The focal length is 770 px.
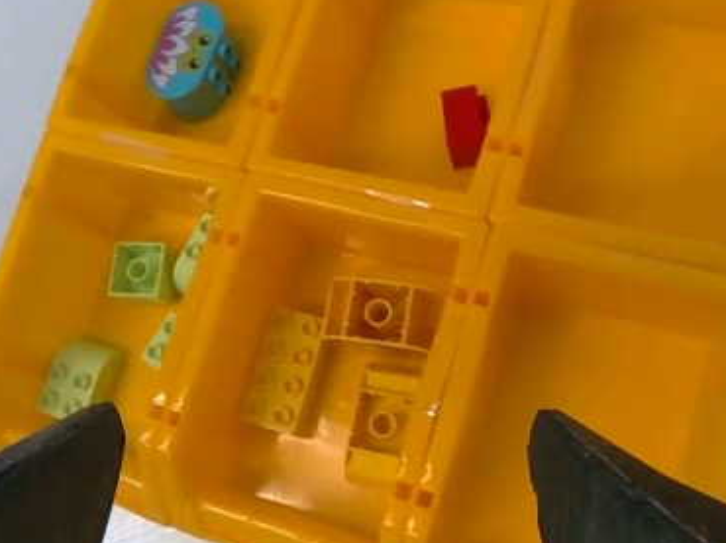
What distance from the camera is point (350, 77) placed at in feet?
1.457

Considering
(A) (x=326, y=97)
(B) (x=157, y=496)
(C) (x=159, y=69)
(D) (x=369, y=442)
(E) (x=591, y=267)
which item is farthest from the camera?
(C) (x=159, y=69)

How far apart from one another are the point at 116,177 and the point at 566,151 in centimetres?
24.0

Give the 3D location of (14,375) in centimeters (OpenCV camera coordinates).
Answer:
(-18.7, 5.6, 40.6)

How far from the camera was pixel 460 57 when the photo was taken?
44.4 cm

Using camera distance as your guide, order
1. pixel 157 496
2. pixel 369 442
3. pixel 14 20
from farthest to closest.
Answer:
1. pixel 14 20
2. pixel 369 442
3. pixel 157 496

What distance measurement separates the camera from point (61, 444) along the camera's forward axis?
0.121 meters

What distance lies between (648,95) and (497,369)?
166mm

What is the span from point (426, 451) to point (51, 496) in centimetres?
21.9

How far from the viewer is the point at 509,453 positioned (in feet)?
1.249

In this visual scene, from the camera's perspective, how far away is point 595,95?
1.373 ft

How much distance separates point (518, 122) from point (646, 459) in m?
0.171

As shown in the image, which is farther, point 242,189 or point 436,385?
point 242,189

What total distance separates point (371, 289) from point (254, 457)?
11.2cm

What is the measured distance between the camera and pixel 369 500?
38.8 cm

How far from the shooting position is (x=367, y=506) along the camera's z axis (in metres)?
0.387

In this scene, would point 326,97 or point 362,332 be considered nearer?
point 362,332

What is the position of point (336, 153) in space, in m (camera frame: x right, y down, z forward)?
(-0.015, -0.066, 0.446)

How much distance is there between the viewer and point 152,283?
1.426 feet

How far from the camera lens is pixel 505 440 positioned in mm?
383

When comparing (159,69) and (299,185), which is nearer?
(299,185)

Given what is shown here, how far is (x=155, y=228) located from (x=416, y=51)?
183mm

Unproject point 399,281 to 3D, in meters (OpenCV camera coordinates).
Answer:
(0.019, 0.006, 0.415)
